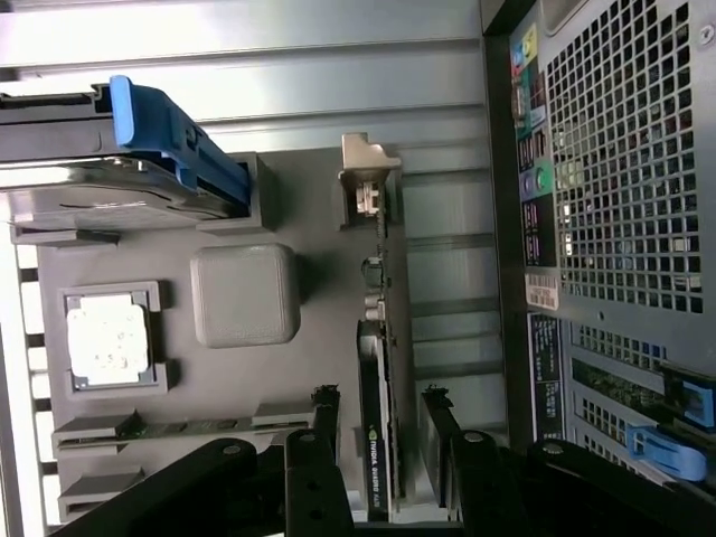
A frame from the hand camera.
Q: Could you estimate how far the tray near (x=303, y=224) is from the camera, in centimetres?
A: about 26.3 cm
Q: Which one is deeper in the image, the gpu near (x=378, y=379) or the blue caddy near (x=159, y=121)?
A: the gpu
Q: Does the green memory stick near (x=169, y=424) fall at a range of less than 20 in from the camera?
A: yep
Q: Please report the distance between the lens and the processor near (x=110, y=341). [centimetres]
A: about 24.6 cm
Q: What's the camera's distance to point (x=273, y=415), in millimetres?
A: about 243 mm
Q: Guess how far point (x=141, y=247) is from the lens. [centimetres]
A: about 25.9 cm
